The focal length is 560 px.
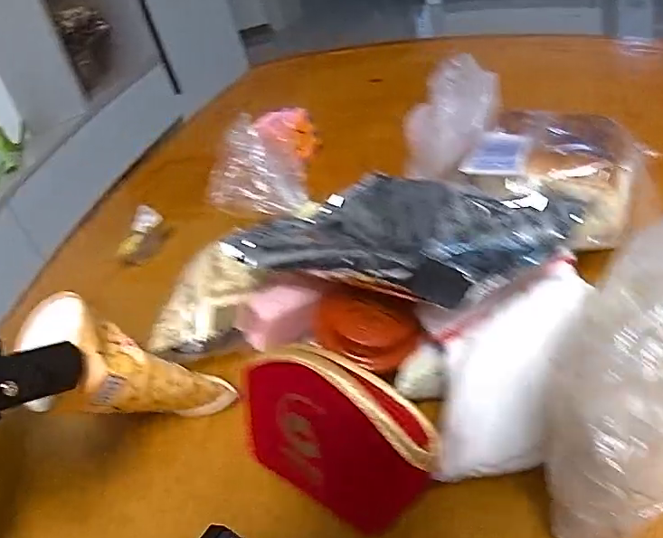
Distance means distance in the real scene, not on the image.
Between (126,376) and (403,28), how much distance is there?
2.198 metres

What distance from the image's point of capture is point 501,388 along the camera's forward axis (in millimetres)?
172

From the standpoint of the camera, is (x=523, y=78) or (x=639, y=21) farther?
(x=639, y=21)

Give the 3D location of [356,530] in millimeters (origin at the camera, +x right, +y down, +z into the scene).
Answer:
(7, 100, 199)

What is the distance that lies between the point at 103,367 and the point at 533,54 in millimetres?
473

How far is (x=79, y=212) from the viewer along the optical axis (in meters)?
1.251

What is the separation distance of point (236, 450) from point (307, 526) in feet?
0.187

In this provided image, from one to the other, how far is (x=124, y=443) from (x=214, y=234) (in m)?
0.170

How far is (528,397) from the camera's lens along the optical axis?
0.553ft

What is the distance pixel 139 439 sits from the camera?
275mm

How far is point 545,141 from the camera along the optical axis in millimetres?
251

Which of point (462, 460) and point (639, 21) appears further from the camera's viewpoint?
point (639, 21)

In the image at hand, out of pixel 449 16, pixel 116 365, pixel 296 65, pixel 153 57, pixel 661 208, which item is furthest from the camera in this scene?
pixel 449 16

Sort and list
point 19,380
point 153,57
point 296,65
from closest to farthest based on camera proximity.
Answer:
1. point 19,380
2. point 296,65
3. point 153,57

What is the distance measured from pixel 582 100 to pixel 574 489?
0.349m

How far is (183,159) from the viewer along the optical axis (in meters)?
0.537

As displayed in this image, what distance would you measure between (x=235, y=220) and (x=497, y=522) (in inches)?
11.28

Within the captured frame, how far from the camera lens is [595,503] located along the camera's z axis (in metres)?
0.142

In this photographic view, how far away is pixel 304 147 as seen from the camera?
0.432 meters

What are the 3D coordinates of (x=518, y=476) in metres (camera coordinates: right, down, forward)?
(0.070, 0.079, 0.192)

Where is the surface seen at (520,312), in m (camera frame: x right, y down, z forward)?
(0.063, 0.014, 0.179)

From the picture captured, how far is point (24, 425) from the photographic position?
32.1 cm
